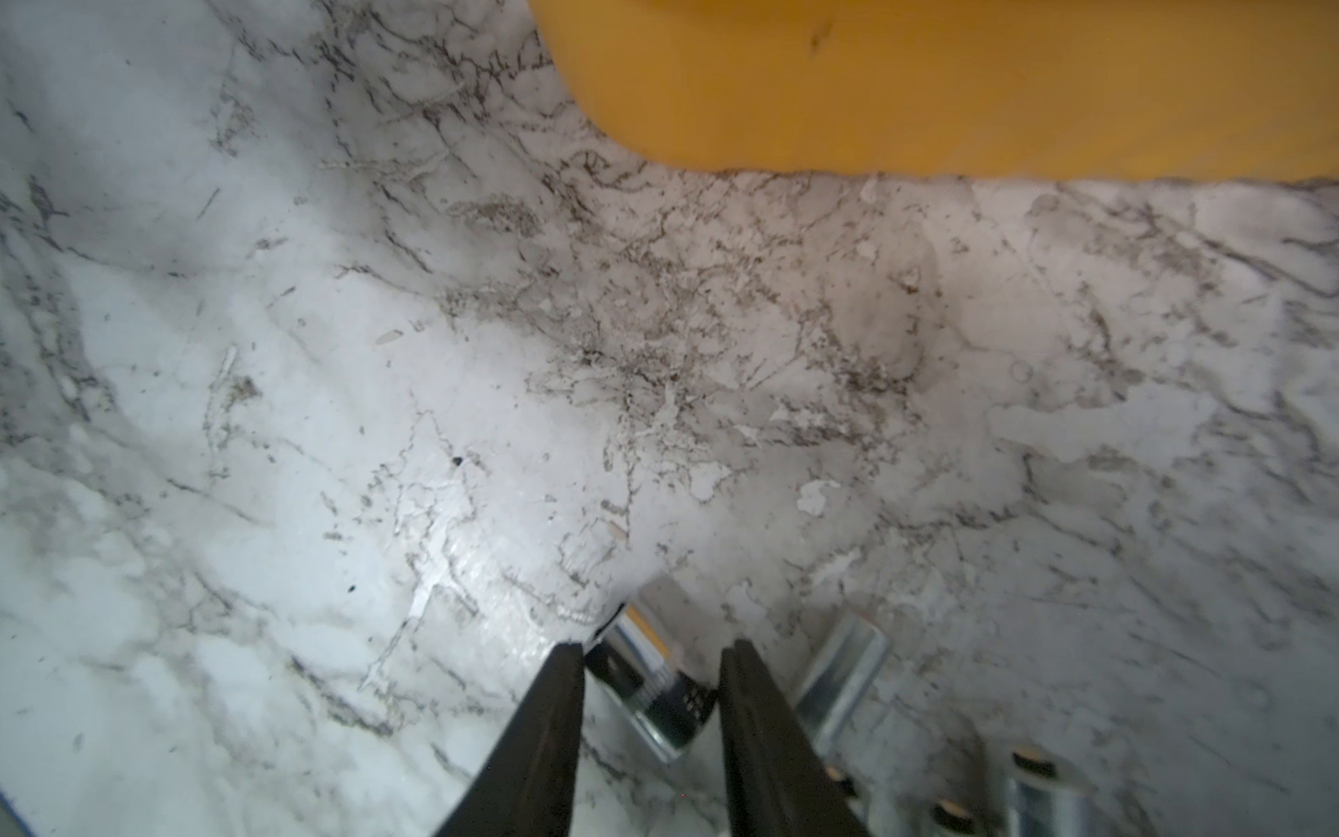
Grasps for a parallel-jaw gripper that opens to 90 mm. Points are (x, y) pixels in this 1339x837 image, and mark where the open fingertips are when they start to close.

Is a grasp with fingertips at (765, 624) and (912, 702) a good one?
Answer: Yes

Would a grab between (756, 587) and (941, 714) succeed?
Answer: Yes

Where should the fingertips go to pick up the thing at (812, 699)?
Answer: [[760, 631], [909, 713]]

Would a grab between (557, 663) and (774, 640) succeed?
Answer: No

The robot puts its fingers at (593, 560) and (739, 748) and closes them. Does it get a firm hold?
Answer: Yes

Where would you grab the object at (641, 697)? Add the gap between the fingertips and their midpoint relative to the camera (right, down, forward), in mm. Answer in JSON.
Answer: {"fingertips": [[584, 734], [711, 601]], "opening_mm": 39, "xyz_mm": [-1, 55, 105]}

